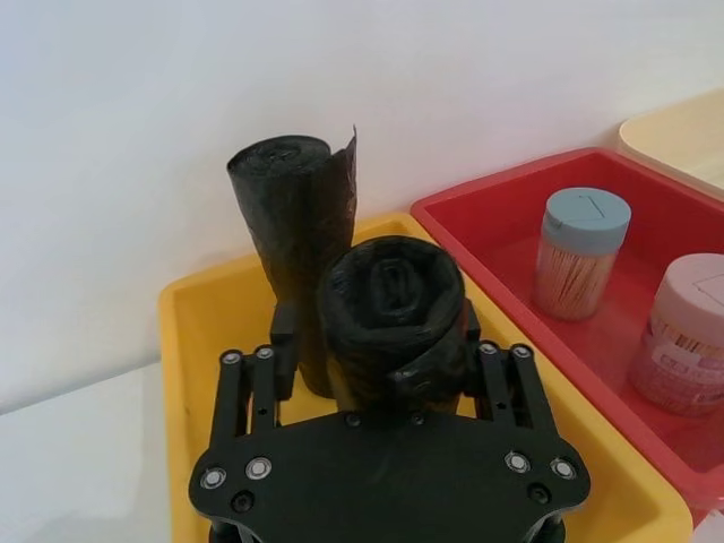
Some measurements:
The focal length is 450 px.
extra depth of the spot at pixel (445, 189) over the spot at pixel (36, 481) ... 8 cm
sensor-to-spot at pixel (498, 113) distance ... 34 cm
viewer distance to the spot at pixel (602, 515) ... 19 cm
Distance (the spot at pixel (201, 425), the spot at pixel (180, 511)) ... 6 cm
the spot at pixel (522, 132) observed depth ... 36 cm
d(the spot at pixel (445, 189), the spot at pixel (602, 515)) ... 25 cm
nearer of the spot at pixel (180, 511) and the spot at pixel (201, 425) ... the spot at pixel (180, 511)
